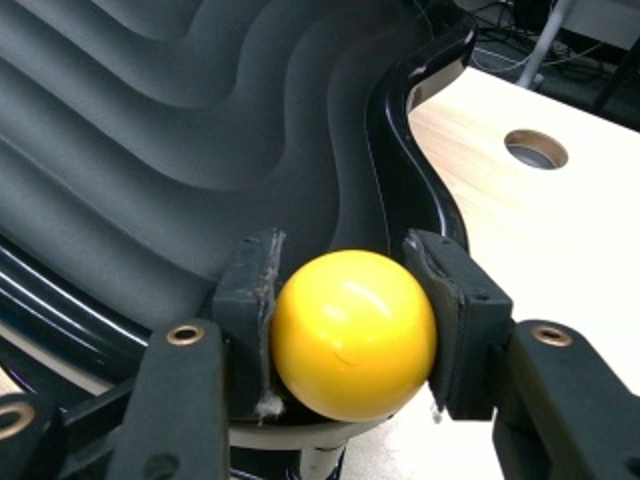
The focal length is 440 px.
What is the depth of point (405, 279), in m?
0.09
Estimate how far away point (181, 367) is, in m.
0.06
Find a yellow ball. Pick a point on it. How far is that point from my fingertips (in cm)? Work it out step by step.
Where the fingertips would meet: at (339, 273), depth ≈ 11.2 cm
Yellow ball: at (355, 321), depth ≈ 8.0 cm
Ahead = object depth − fingertip depth = 8.0 − 11.2 = -3.2 cm
Right of the fingertips ≈ 0.0 cm
Down from the fingertips ≈ 0.6 cm
Straight-line distance = √(ahead² + right² + down²) = √((-3.2)² + 0.0² + 0.6²) = 3.3 cm
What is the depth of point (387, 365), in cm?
7.8
